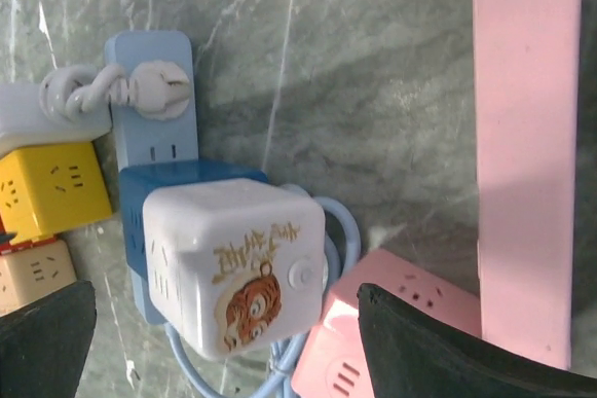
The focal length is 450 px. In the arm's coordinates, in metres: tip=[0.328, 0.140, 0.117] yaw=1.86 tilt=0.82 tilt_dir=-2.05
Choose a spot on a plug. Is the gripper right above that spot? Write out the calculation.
Plug: at (232, 261)
Spot straight below the gripper: (243, 279)
Error right in the picture: about -0.003 m
Error up in the picture: about 0.007 m
Picture right, in the arm's axes = (cos(yaw), sin(yaw)) = (cos(1.86), sin(1.86)) = (-0.285, 0.958)
Picture up, in the arm's axes = (-sin(yaw), cos(yaw)) = (-0.958, -0.285)
Move = error right * picture right + error up * picture up = -0.003 * (-0.285, 0.958) + 0.007 * (-0.958, -0.285) = (-0.006, -0.005) m
Goal = tip + move = (0.328, 0.140) + (-0.006, -0.005) = (0.322, 0.135) m
Length of the move = sqrt((-0.006)^2 + (-0.005)^2) = 0.008 m
Lined up (within 0.02 m)? 0.008 < 0.02, so yes
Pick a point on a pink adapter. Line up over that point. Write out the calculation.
Pink adapter: at (332, 380)
Spot straight below the gripper: (243, 279)
Error right in the picture: about 0.020 m
Error up in the picture: about -0.057 m
Picture right, in the arm's axes = (cos(yaw), sin(yaw)) = (cos(1.86), sin(1.86)) = (-0.285, 0.958)
Picture up, in the arm's axes = (-sin(yaw), cos(yaw)) = (-0.958, -0.285)
Move = error right * picture right + error up * picture up = 0.020 * (-0.285, 0.958) + (-0.057) * (-0.958, -0.285) = (0.049, 0.035) m
Goal = tip + move = (0.328, 0.140) + (0.049, 0.035) = (0.377, 0.175) m
Length of the move = sqrt(0.049^2 + 0.035^2) = 0.060 m
Lined up already (within 0.02 m)? 0.060 >= 0.02, so no
